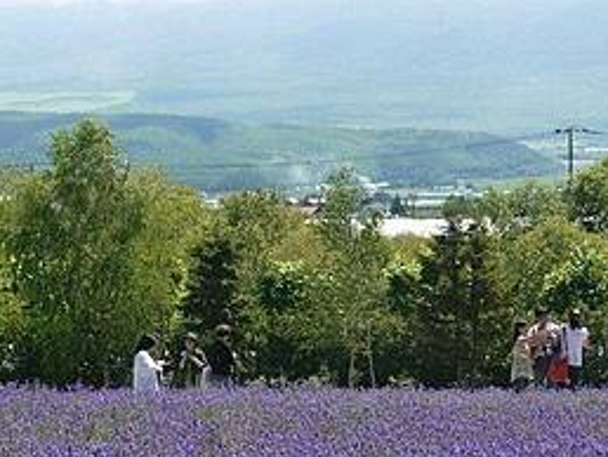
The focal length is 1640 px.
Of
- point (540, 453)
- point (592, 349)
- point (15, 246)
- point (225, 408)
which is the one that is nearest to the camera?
point (540, 453)

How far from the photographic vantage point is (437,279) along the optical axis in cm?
3916

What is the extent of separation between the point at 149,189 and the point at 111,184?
22.7 ft

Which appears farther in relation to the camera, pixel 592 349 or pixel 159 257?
pixel 159 257

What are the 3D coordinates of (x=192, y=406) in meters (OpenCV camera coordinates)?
(-0.90, 1.43, 13.15)

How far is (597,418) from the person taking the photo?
1298 cm

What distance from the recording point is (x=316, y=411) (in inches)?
519

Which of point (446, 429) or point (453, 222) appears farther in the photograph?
point (453, 222)

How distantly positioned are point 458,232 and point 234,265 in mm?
7999

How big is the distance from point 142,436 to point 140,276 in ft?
105

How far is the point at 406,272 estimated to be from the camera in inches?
1709

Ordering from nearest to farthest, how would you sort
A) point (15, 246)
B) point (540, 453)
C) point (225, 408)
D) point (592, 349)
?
point (540, 453), point (225, 408), point (592, 349), point (15, 246)

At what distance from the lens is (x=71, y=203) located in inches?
1709

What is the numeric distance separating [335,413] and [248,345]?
2687cm

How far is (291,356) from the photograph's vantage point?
40358mm

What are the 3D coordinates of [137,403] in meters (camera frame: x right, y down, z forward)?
(-1.37, 1.45, 13.51)

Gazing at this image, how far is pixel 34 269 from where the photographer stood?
4335 centimetres

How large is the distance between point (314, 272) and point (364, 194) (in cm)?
499

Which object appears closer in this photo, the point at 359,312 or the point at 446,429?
the point at 446,429

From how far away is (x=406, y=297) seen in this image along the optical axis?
142 ft

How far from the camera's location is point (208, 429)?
11.6 m

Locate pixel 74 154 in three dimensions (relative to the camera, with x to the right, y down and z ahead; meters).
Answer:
(-6.07, -1.96, 43.44)

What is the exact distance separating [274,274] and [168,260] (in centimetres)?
442
